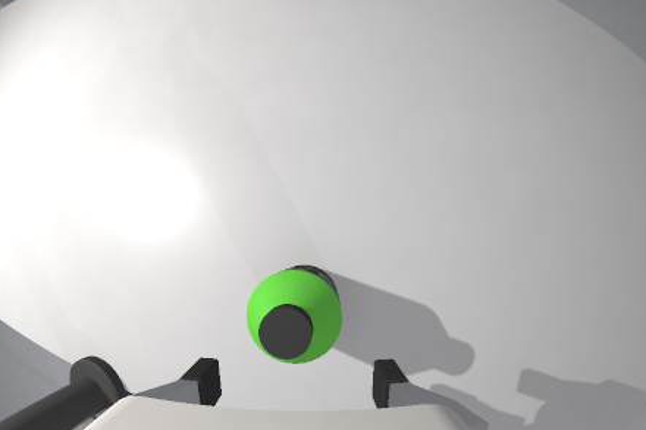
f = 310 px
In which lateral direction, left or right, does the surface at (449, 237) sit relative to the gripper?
Should be right.
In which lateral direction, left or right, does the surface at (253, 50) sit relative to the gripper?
Should be left.
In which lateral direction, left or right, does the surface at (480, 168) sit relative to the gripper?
Should be right.
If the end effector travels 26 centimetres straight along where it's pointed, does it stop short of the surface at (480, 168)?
No.
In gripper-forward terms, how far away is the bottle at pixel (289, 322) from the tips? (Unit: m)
Roughly 0.016 metres ahead of the tips.
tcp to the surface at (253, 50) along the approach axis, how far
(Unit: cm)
About 16.5 centimetres along the axis.
